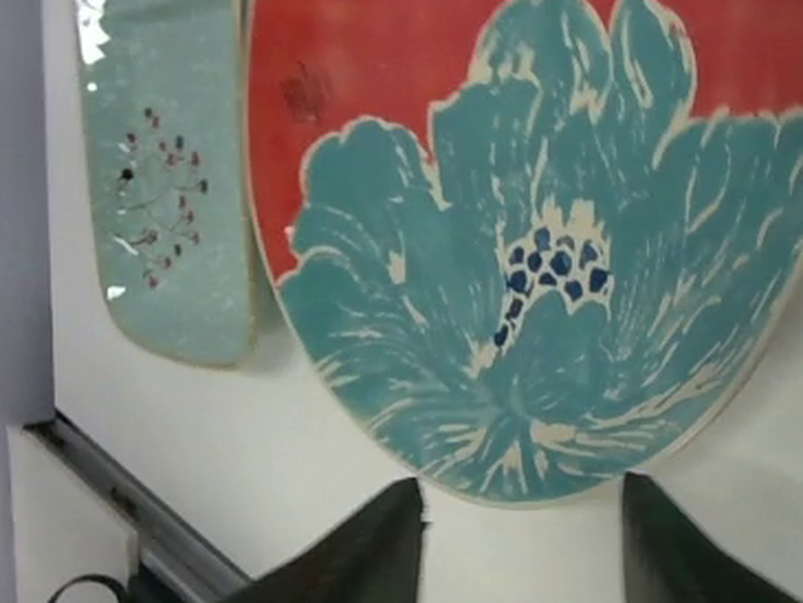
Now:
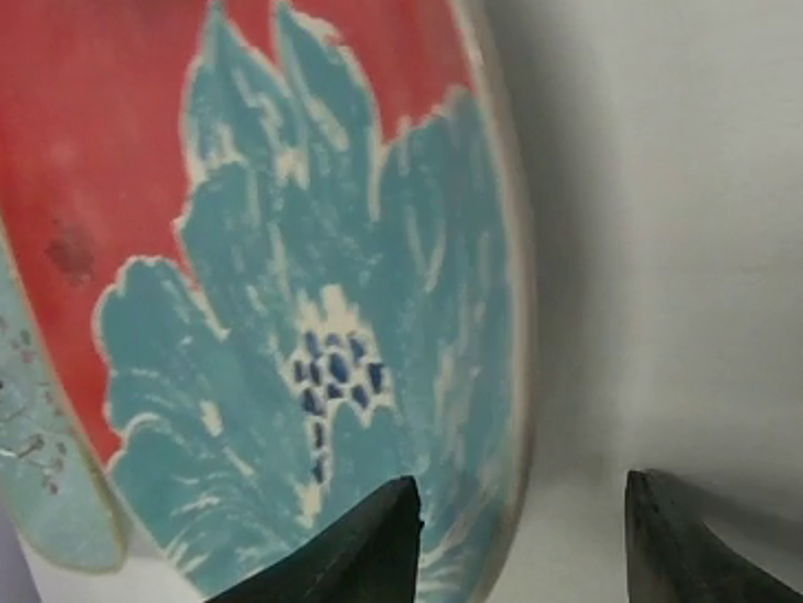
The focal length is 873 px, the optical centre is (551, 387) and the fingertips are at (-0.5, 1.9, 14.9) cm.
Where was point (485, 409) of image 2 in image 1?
[718, 327]
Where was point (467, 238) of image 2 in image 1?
[750, 208]
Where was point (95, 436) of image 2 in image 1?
[272, 252]
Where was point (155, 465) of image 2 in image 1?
[324, 291]
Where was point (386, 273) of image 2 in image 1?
[647, 208]
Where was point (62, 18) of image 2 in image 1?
out of view
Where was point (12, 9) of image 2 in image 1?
out of view
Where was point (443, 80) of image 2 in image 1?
[788, 97]
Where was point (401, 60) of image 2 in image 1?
[744, 68]
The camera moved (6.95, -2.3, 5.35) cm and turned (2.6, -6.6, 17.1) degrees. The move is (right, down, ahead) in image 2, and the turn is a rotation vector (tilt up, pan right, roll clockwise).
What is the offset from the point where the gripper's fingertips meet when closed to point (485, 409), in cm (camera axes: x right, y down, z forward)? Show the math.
In image 1: (718, 327)
Lens distortion: small
Without the rotation = (718, 327) rotated by (-2.6, 6.6, -17.1) degrees = (803, 302)
Disparity in x = 803 - 485 = 318 px
Pixels from centre = 803 - 551 = 252 px
Depth = (focal length * move right - pixels from centre * move ahead) / disparity = (873 * 6.95 - 252 * 5.35) / 318 = (6067.35 - 1348.2) / 318 = 4719.15 / 318 = 14.8 cm
Right of the camera = (x - centre x) * depth / focal length = (485 - 551) * 14.8 / 873 = -1.1 cm
Down from the camera = (y - centre y) * depth / focal length = (409 - 387) * 14.8 / 873 = 0.4 cm
Offset = (right, down, depth) - fingertips = (-1.1, 0.4, 14.8) - (-0.5, 1.9, 14.9) = (-0.6, -1.5, -0.1) cm
Would closing now pinch that exact spot? maybe
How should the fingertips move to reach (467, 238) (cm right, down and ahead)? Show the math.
In image 1: (750, 208)
Lens distortion: small
Without the rotation = (750, 208) rotated by (-2.6, 6.6, -17.1) degrees = (797, 177)
Disparity in x = 797 - 467 = 330 px
Pixels from centre = 797 - 551 = 246 px
Depth = (focal length * move right - pixels from centre * move ahead) / disparity = (873 * 6.95 - 246 * 5.35) / 330 = (6067.35 - 1316.1) / 330 = 4751.25 / 330 = 14.4 cm
Right of the camera = (x - centre x) * depth / focal length = (467 - 551) * 14.4 / 873 = -1.4 cm
Down from the camera = (y - centre y) * depth / focal length = (238 - 387) * 14.4 / 873 = -2.5 cm
Offset = (right, down, depth) - fingertips = (-1.4, -2.5, 14.4) - (-0.5, 1.9, 14.9) = (-0.9, -4.4, -0.5) cm
Would closing now pinch that exact spot? no
